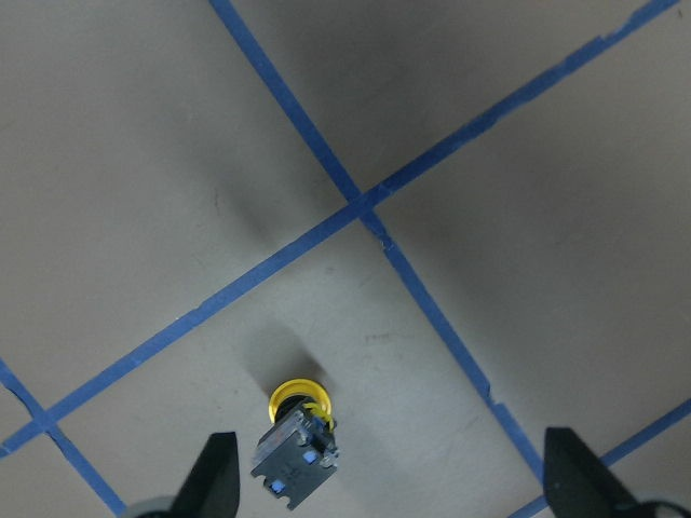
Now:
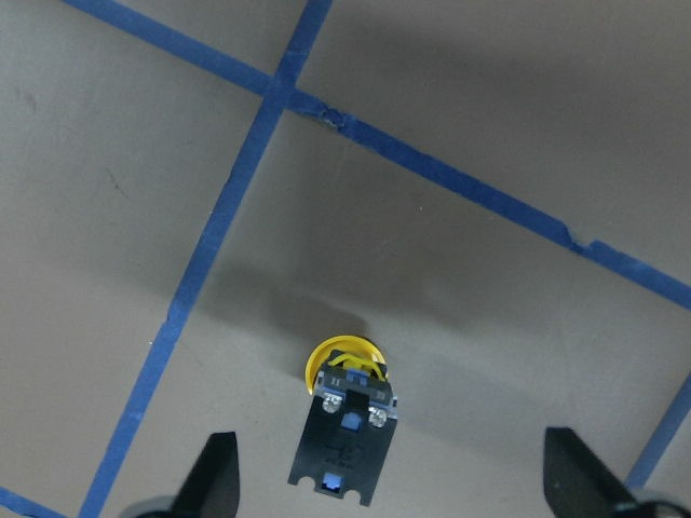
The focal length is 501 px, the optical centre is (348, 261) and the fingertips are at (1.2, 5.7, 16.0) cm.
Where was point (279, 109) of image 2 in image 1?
[354, 216]
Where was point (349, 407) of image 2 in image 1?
[312, 447]
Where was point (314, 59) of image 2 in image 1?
[394, 200]
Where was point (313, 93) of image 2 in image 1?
[381, 219]
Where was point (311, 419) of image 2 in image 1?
[286, 444]
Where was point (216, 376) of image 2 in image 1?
[209, 363]
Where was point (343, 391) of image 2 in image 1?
[311, 433]
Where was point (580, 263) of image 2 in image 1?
[485, 412]
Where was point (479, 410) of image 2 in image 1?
[373, 473]
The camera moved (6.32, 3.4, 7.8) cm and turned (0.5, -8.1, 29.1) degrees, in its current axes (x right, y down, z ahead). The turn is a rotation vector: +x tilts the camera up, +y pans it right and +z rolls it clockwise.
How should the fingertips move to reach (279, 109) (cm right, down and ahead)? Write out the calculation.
In image 1: (354, 216)
Lens distortion: small
Corrected for the turn = (354, 216) rotated by (-0.5, 8.1, -29.1) degrees = (400, 205)
Parallax in x = 400 − 279 = 121 px
Pixels from centre = 400 − 348 = 52 px
Depth = (focal length × move right − pixels from centre × move ahead) / parallax = (501 × 6.32 − 52 × 7.8) / 121 = (3166.32 − 405.6) / 121 = 2760.72 / 121 = 22.8 cm
Right of the camera = (x − centre x) × depth / focal length = (279 − 348) × 22.8 / 501 = -3.1 cm
Down from the camera = (y − centre y) × depth / focal length = (109 − 261) × 22.8 / 501 = -6.9 cm
From the fingertips = (right, down, depth) − fingertips = (-3.1, -6.9, 22.8) − (1.2, 5.7, 16.0) = (-4.3, -12.6, 6.8) cm
If I closed now, would that point be between the fingertips? no
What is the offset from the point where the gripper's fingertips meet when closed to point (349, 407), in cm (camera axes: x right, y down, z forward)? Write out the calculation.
In image 1: (312, 447)
Lens distortion: small
Corrected for the turn = (312, 447) rotated by (-0.5, 8.1, -29.1) degrees = (478, 430)
Parallax in x = 478 − 349 = 129 px
Pixels from centre = 478 − 348 = 130 px
Depth = (focal length × move right − pixels from centre × move ahead) / parallax = (501 × 6.32 − 130 × 7.8) / 129 = (3166.32 − 1014) / 129 = 2152.32 / 129 = 16.7 cm
Right of the camera = (x − centre x) × depth / focal length = (349 − 348) × 16.7 / 501 = 0.0 cm
Down from the camera = (y − centre y) × depth / focal length = (407 − 261) × 16.7 / 501 = 4.9 cm
From the fingertips = (right, down, depth) − fingertips = (0.0, 4.9, 16.7) − (1.2, 5.7, 16.0) = (-1.2, -0.8, 0.7) cm
If I closed now, would that point be between the fingertips? maybe
